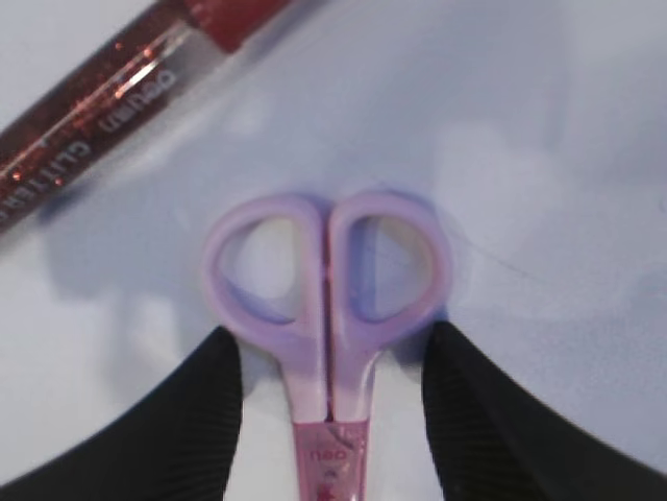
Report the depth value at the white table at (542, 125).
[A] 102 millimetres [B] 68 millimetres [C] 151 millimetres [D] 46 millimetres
A
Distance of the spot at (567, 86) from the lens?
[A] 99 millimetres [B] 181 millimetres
A
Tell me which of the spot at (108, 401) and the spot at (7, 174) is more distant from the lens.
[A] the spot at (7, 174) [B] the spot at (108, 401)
B
